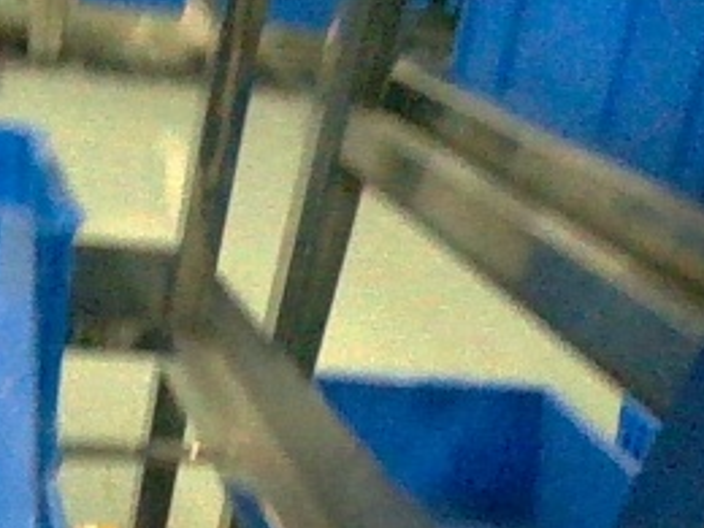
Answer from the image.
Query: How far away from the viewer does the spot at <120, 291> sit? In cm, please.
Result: 100.2
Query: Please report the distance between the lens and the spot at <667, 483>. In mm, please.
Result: 357
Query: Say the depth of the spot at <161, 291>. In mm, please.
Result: 1016
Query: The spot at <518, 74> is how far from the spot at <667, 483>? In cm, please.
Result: 68.6
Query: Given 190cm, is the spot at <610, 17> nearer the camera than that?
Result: Yep.
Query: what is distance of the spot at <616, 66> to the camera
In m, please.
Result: 0.849
